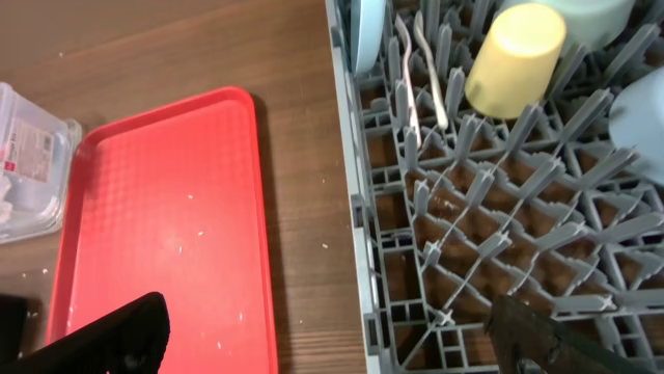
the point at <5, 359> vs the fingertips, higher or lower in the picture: Lower
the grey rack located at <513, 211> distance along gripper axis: 21.6 cm
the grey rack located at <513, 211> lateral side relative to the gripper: Right
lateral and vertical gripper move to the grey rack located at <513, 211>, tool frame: Right: 17.8 cm, then down: 8.7 cm
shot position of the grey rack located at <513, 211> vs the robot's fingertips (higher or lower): Higher
